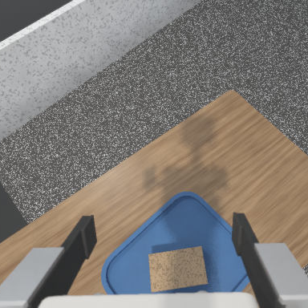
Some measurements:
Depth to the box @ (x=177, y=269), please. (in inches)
14.2
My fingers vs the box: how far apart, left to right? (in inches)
right by 0.3
